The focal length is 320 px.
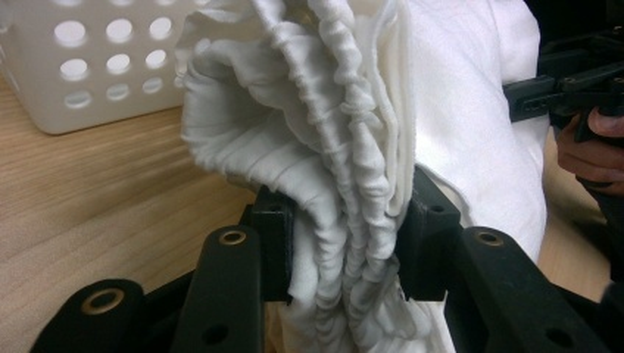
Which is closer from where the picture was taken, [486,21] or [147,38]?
[147,38]

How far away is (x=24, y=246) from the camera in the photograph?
0.110m

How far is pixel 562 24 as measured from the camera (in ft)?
0.838

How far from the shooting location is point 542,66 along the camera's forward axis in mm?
218

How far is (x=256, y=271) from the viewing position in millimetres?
63

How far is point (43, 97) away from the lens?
116 mm

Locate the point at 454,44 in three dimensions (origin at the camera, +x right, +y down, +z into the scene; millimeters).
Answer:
(59, -55, 131)

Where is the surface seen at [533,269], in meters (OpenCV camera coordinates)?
(0.044, 0.018, 0.062)

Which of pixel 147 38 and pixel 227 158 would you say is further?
pixel 147 38

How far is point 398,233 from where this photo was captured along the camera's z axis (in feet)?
0.290

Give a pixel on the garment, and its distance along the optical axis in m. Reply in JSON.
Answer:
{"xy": [473, 124], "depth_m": 0.121}

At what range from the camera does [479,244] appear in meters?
0.070

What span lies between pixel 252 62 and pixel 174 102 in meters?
0.098

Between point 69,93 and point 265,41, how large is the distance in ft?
0.285

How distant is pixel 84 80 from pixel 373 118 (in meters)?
0.110

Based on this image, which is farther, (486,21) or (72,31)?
(486,21)

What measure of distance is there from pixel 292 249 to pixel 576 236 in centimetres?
32.8

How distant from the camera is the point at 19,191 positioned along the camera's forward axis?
0.389ft

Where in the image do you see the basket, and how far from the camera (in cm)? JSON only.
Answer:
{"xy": [94, 75], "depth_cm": 12.0}
